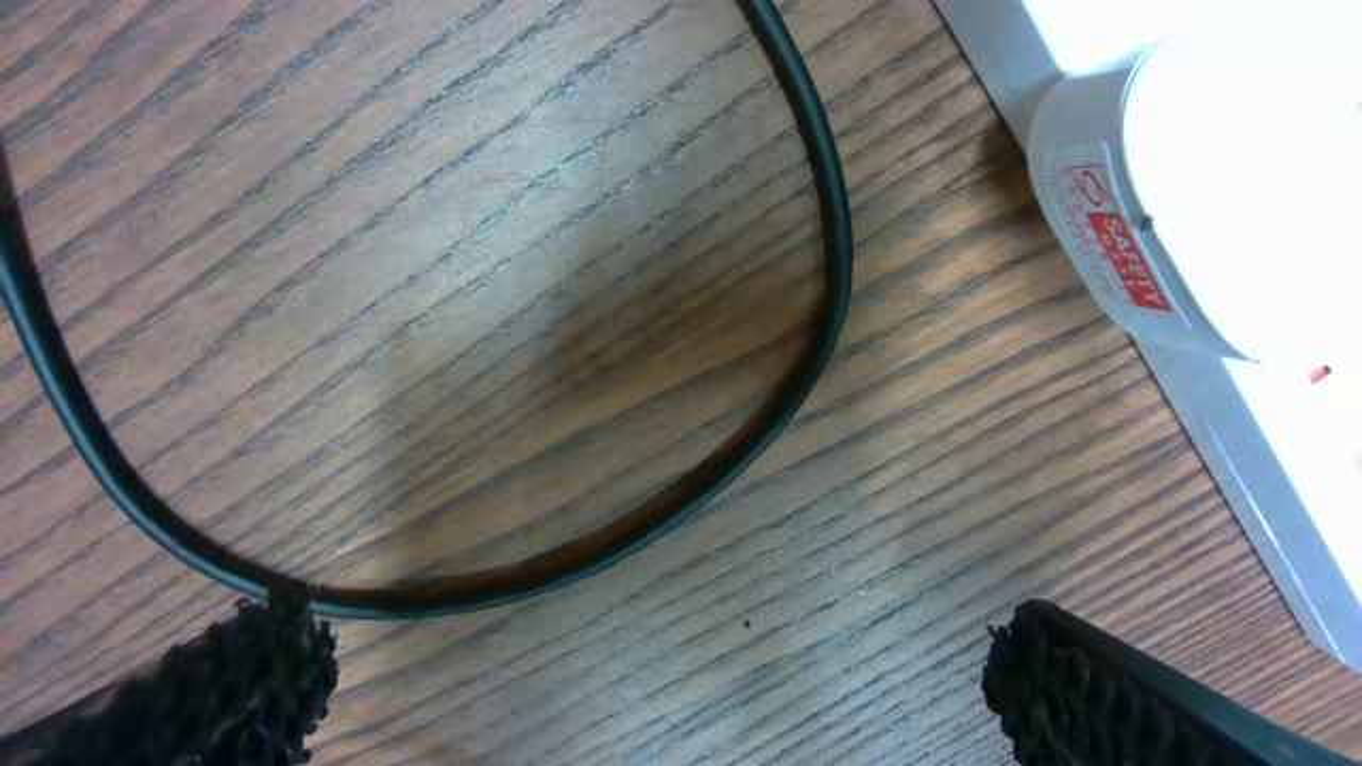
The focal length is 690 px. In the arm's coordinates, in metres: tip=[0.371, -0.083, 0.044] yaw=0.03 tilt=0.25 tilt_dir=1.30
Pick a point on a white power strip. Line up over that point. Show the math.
White power strip: pixel (1269, 422)
Spot straight below the gripper: (657, 500)
Error right in the image ≈ 0.108 m
Error up in the image ≈ 0.023 m
Image right, in the arm's axes = (cos(yaw), sin(yaw)) = (cos(0.03), sin(0.03)) = (1.000, 0.030)
Image up, in the arm's axes = (-sin(yaw), cos(yaw)) = (-0.030, 1.000)
Move = error right · image right + error up · image up = 0.108 · (1.000, 0.030) + 0.023 · (-0.030, 1.000) = (0.107, 0.026) m
Target = tip + move = (0.371, -0.083) + (0.107, 0.026) = (0.478, -0.057) m
Length of the move = √(0.107² + 0.026²) = 0.110 m
Lined up before moving (within 0.02 m)? 0.110 ≥ 0.02, so no
